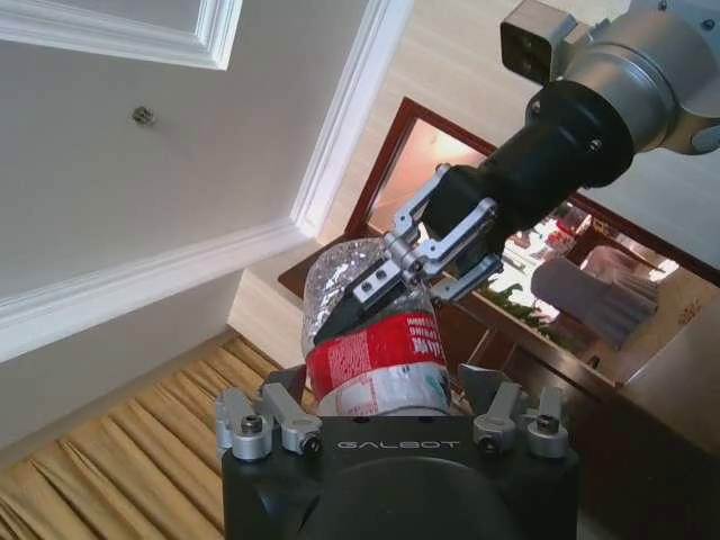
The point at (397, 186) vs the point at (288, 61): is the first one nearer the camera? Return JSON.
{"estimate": false}
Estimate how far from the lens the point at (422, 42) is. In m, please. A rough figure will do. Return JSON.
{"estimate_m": 2.4}
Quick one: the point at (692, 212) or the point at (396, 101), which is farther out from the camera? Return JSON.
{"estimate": "point at (396, 101)"}
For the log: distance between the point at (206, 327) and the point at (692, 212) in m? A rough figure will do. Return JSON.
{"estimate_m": 2.6}
